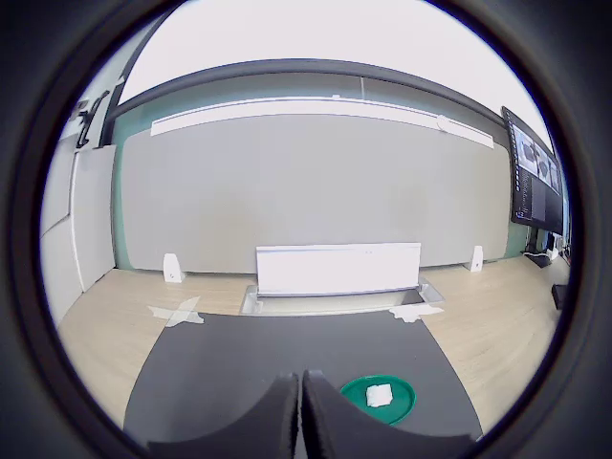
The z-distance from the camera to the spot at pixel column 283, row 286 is 49.4cm.
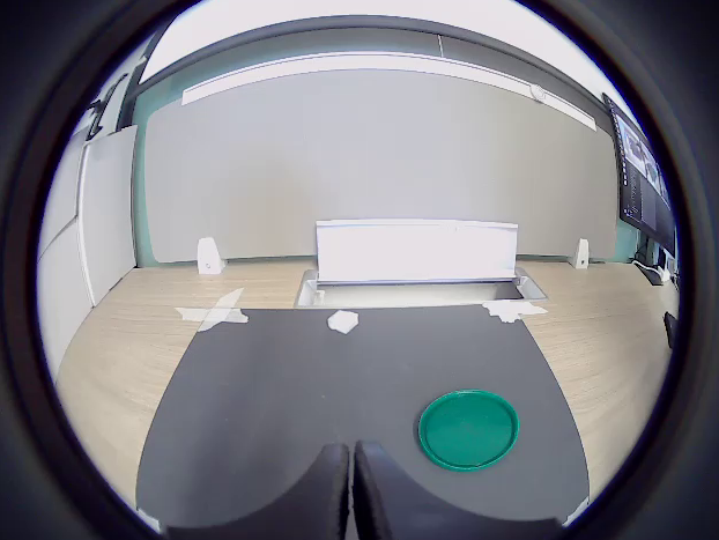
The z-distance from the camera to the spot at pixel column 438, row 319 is 36.4cm.
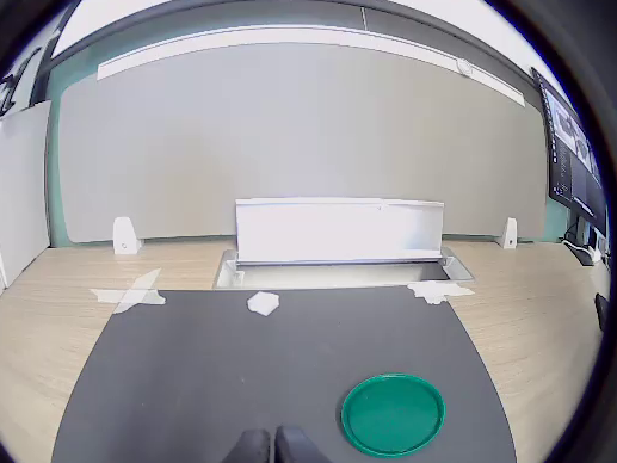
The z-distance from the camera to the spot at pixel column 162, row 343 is 28.5cm.
